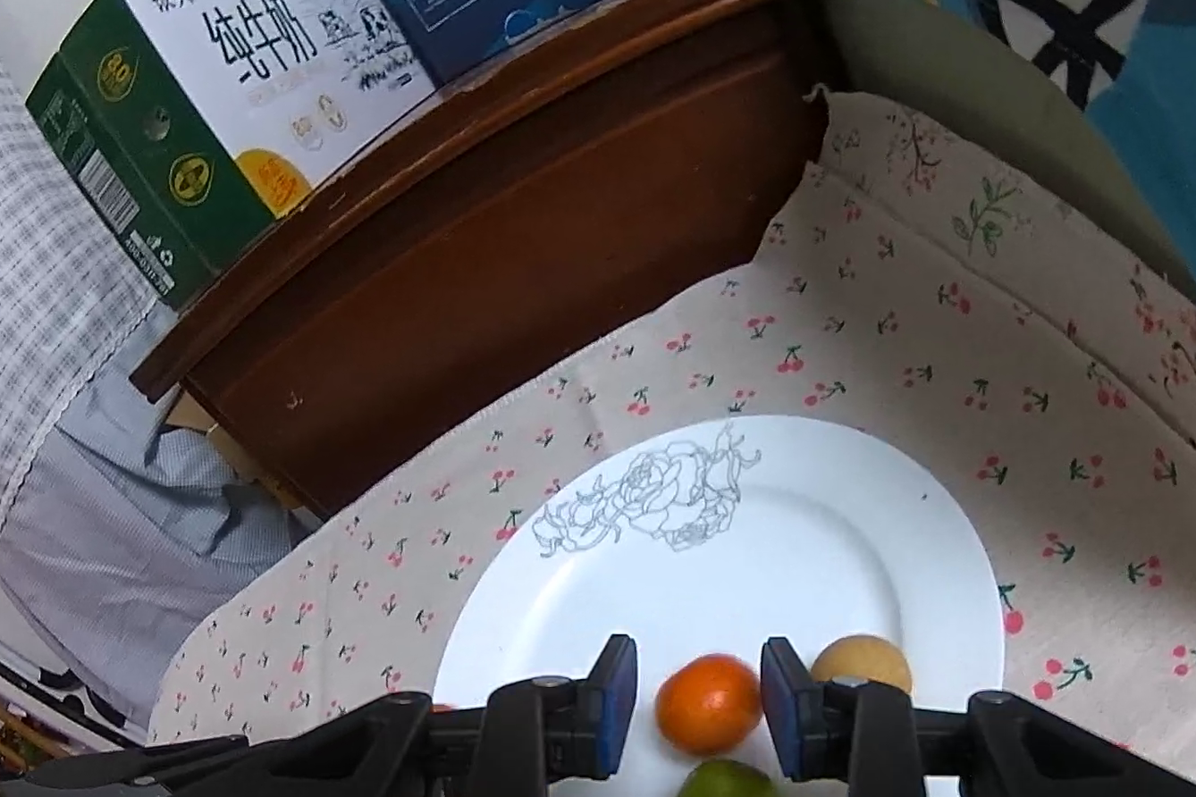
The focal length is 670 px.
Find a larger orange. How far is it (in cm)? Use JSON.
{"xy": [709, 703], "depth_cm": 17.5}
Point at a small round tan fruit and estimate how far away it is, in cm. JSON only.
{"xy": [863, 654], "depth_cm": 16.9}
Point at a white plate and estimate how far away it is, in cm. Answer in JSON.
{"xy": [728, 533], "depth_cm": 24.9}
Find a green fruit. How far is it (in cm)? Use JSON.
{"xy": [724, 795], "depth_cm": 15.9}
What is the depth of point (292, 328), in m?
0.351
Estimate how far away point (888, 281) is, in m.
0.278
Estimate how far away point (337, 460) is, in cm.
42.9
